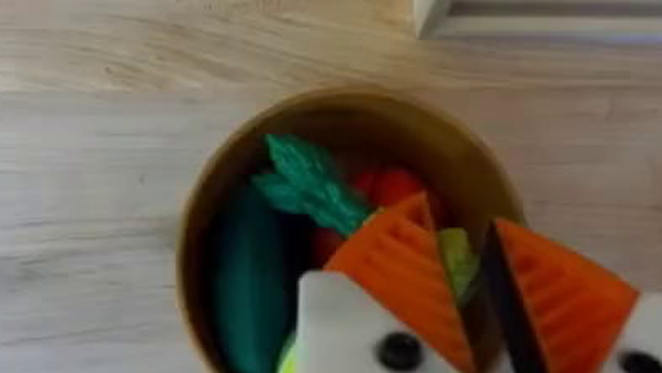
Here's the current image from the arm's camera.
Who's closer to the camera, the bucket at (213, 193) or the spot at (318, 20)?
the bucket at (213, 193)
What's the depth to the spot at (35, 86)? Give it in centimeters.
~33.6 cm
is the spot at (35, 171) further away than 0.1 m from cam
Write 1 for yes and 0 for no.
1
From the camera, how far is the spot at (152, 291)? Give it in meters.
~0.319 m
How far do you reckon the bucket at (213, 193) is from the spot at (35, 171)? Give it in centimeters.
~13.7 cm
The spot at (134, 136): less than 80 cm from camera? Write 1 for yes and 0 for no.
1
